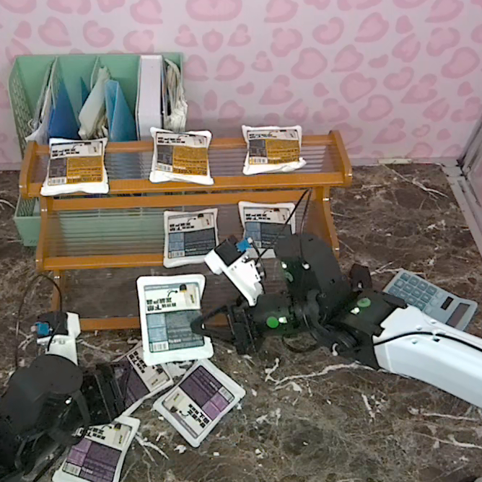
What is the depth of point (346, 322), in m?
0.61
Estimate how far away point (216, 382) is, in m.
0.90
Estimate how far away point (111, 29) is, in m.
1.03
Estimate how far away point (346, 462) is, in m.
0.83
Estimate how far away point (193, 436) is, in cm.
85.2
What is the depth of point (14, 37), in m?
1.03
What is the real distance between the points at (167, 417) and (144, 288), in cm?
24.4
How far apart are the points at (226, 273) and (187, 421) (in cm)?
29.9
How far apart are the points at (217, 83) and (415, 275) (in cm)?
54.7
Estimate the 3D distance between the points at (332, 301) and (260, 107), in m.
0.61
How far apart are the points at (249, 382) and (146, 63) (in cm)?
62.0
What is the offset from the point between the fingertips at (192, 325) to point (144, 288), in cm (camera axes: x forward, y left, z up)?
1.0, 6.9, 5.0
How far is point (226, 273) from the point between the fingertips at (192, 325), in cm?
10.5
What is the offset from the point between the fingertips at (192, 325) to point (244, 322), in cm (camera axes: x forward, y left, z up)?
-8.1, -6.6, 2.0
